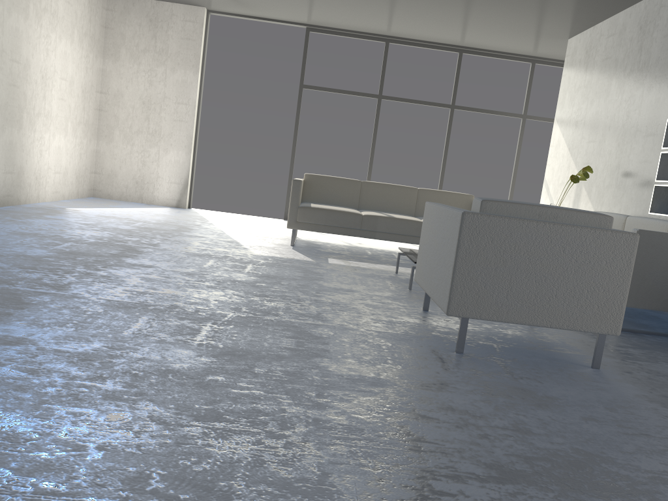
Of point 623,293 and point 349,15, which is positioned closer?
point 623,293

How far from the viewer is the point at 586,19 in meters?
5.71

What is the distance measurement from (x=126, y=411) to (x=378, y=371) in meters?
0.90

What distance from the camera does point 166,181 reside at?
7384mm

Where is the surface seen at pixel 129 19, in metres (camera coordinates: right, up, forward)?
(-2.51, 2.83, 7.11)

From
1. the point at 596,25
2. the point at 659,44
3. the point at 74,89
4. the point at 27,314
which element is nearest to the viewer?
the point at 27,314

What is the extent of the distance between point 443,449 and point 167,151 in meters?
6.54

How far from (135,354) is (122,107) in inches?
239

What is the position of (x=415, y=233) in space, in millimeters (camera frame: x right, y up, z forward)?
(725, 154, 5162)

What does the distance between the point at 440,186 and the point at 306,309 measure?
5.19m

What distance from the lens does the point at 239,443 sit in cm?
140

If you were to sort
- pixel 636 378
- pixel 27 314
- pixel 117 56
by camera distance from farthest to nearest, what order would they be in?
pixel 117 56, pixel 636 378, pixel 27 314

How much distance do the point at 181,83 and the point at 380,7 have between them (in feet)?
8.75

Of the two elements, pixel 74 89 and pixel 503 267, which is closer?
pixel 503 267

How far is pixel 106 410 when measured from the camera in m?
1.49

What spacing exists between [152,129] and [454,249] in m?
5.84

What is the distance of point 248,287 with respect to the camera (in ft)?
10.5

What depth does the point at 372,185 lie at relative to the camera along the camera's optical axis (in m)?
5.70

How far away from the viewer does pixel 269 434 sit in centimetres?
147

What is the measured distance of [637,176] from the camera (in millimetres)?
4758

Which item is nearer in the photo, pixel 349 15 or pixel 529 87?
pixel 349 15

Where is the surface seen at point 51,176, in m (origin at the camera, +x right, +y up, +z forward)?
(-3.02, 0.79, 6.17)

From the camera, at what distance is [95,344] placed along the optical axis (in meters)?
1.96
